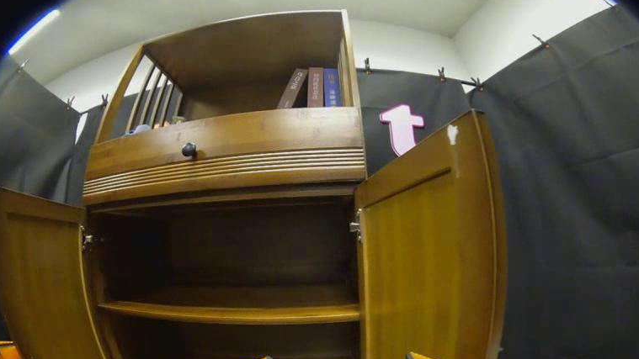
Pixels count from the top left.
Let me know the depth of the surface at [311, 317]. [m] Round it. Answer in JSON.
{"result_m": 0.38}
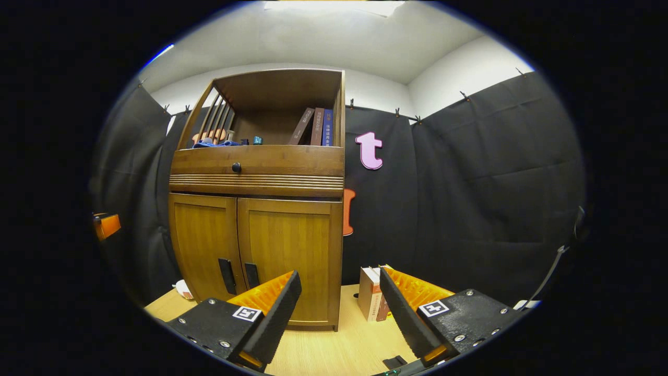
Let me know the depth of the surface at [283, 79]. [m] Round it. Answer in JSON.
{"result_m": 0.58}
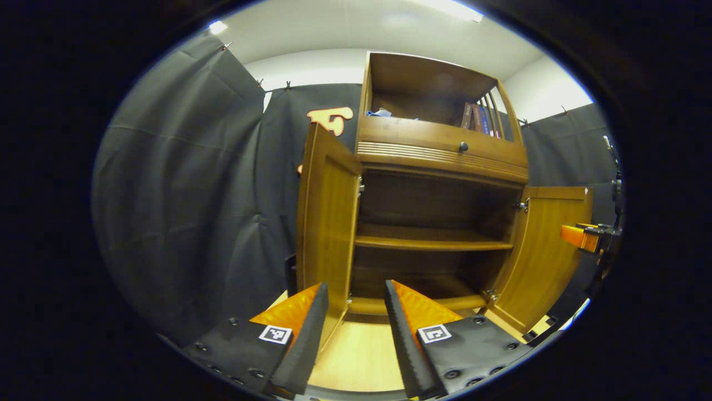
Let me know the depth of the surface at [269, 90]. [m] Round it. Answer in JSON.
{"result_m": 1.03}
